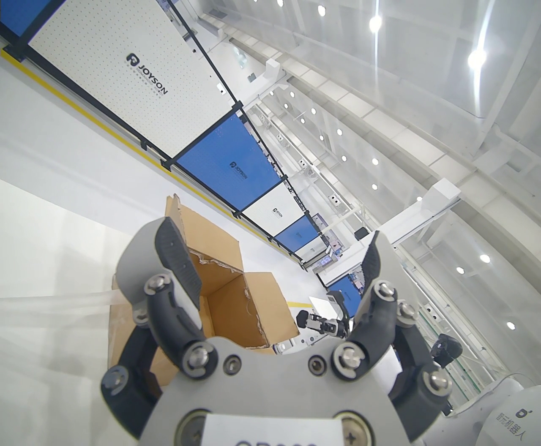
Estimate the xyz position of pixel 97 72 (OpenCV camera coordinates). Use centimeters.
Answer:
(-150.2, -127.1, 156.7)

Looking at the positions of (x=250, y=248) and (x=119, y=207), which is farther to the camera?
(x=250, y=248)

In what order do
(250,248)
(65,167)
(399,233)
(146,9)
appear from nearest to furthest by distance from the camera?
1. (65,167)
2. (146,9)
3. (250,248)
4. (399,233)

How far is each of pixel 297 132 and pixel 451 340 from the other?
27.960 ft

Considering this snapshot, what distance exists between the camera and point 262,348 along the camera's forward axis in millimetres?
506

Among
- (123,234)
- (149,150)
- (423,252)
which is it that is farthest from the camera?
(423,252)

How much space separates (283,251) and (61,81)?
496.0 cm

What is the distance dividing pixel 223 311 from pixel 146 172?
1.96m

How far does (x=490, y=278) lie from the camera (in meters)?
5.89

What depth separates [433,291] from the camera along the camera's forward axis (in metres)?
7.12

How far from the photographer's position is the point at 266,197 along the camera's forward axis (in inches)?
147.35

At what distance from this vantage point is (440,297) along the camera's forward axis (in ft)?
22.98

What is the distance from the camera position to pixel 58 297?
0.33 meters

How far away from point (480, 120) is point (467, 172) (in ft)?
5.63

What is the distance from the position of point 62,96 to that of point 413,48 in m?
7.14

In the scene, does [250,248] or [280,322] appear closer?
[280,322]

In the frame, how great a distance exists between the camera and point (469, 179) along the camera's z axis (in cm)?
587.1

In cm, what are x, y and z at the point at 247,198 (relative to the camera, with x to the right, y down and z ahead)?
(-47.9, -43.8, 356.9)

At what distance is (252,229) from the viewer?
4.18 m

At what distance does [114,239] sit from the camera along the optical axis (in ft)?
1.65

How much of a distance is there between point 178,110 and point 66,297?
2288 millimetres

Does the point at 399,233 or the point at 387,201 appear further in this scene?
the point at 387,201

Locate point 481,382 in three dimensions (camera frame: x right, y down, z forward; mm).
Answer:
(6967, 5409, 5900)
